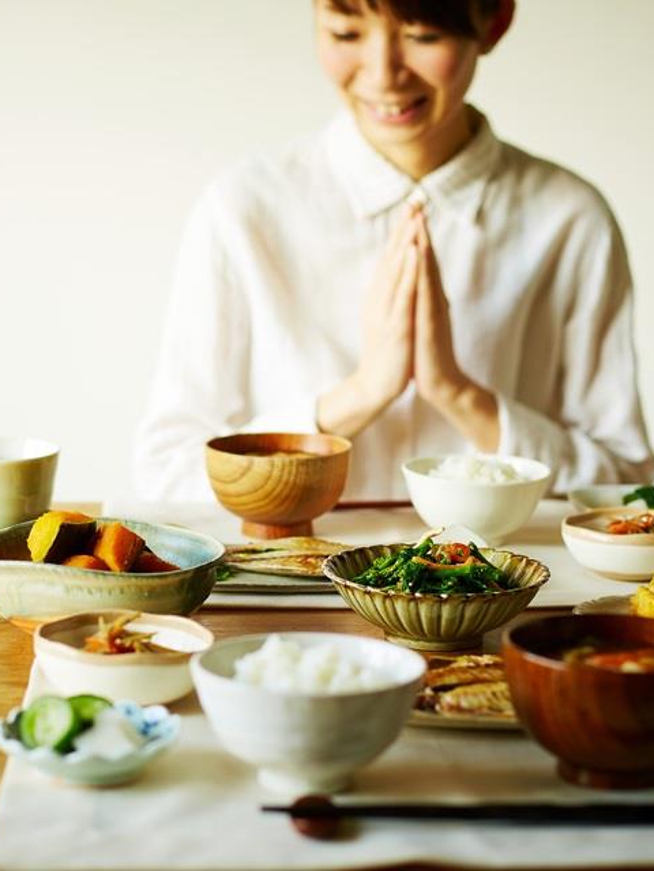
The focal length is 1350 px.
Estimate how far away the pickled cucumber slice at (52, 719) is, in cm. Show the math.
Edges: (15, 723), (80, 723)
Real span ≈ 4.9 cm
Span in pixels = 80 - 15 = 65 px
Depth = focal length * real span / span in pixels = 1350 * 4.9 / 65 = 101.8 cm
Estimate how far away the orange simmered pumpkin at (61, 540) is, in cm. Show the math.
Edges: (26, 538), (95, 538)
Real span ≈ 7.1 cm
Span in pixels = 95 - 26 = 69 px
Depth = focal length * real span / span in pixels = 1350 * 7.1 / 69 = 138.9 cm
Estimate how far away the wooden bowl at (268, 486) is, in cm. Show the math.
Edges: (205, 470), (349, 470)
Real span ≈ 18.5 cm
Span in pixels = 349 - 205 = 144 px
Depth = focal length * real span / span in pixels = 1350 * 18.5 / 144 = 173.4 cm
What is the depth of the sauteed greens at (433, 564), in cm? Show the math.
Edges: (352, 579), (514, 585)
Real span ≈ 16.3 cm
Span in pixels = sqrt((514 - 352)^2 + (585 - 579)^2) = 162 px
Depth = focal length * real span / span in pixels = 1350 * 16.3 / 162 = 135.8 cm
